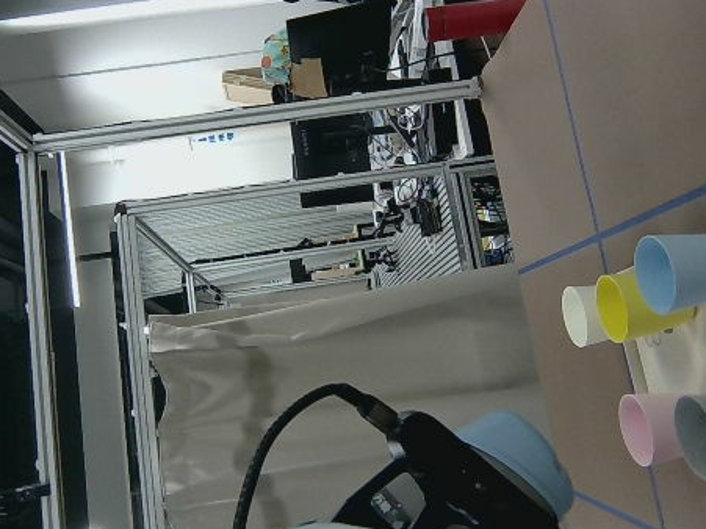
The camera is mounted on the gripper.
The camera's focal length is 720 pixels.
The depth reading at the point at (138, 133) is 1.42 m.
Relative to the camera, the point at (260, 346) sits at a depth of 1.96 m.
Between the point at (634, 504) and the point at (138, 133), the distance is 1.08 m.
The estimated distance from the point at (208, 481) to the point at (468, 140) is 1.17 m.
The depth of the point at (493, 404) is 1.99 m.
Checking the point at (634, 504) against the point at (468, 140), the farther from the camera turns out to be the point at (468, 140).
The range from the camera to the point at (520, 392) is 2.00 m.
